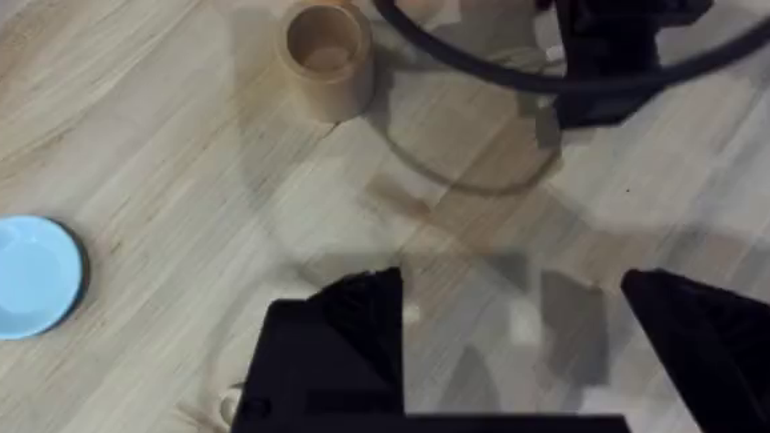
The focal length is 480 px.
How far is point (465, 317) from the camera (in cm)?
32.7
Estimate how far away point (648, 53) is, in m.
0.214
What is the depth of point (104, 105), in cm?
34.0
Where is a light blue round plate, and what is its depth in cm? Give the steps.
Position in the image: (29, 272)
Endpoints: (35, 216), (35, 335)
Size in the image = 335 - 216 = 119 px
Physical size ≈ 7.6 cm
Distance = focal length * physical size / size in the image = 480 * 7.6 / 119 = 30.7 cm
